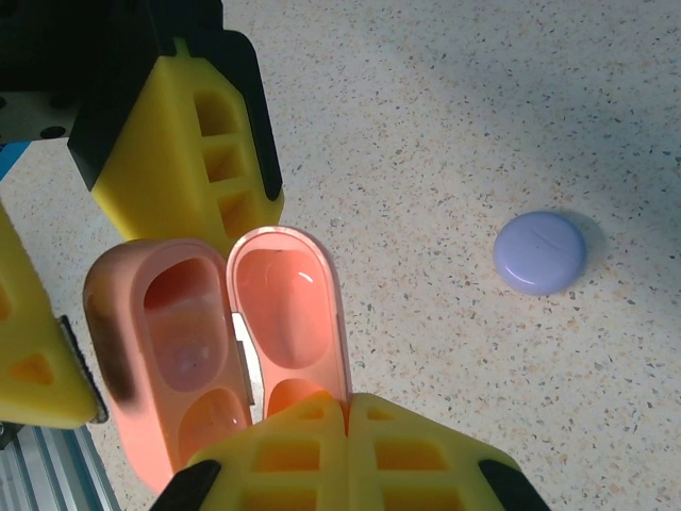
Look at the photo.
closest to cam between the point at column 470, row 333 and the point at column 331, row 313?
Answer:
the point at column 331, row 313
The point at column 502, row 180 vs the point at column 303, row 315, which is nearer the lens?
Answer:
the point at column 303, row 315
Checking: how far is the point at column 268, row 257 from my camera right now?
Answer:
0.081 metres
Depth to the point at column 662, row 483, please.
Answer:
0.198 metres
